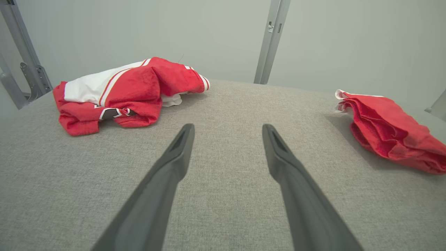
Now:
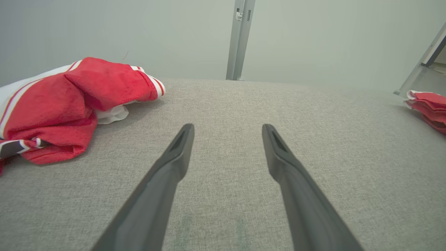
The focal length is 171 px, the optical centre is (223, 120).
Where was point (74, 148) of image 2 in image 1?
[149, 119]
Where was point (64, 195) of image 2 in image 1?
[145, 147]
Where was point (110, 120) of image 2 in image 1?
[170, 104]
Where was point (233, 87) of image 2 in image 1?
[262, 89]
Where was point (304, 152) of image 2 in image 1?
[320, 143]
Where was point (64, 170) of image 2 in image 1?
[142, 133]
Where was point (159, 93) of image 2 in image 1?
[206, 88]
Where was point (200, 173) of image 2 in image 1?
[237, 146]
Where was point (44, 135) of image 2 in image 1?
[132, 107]
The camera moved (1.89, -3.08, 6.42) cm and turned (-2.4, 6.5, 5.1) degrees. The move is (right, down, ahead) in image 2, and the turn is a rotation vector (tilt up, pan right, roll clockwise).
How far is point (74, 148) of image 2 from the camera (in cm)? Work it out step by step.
In image 1: (149, 119)
Lens distortion: too large to triangulate
Depth by eye ≈ 17.1 cm
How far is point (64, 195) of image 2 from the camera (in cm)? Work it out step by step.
In image 1: (145, 147)
Lens distortion: too large to triangulate
Depth by eye ≈ 14.4 cm
